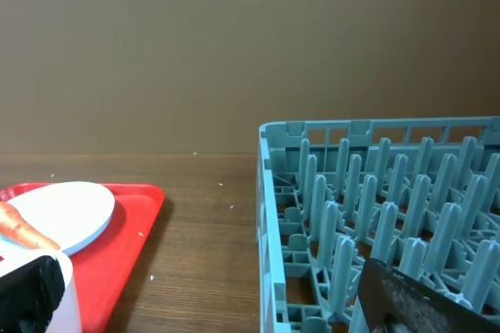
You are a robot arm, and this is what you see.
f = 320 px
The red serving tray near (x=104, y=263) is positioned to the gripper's left.
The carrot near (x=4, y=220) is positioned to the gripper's left.
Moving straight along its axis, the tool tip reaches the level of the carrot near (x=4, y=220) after 26.3 centimeters.
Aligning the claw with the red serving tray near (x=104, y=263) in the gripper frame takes 12.4 centimeters left and 19.8 centimeters down.
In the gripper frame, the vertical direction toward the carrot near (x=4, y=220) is down.
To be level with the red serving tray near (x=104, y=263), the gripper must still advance 21.4 centimeters.
